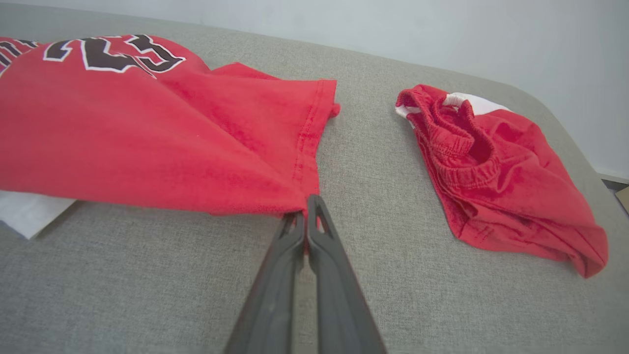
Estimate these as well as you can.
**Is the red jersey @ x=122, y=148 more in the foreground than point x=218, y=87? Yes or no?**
yes

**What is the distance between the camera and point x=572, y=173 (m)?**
0.27 metres

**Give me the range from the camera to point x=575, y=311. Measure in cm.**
17 centimetres

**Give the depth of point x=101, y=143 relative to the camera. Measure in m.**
0.12 metres

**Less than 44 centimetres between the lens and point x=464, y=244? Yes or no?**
yes

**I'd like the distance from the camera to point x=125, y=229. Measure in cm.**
16 centimetres

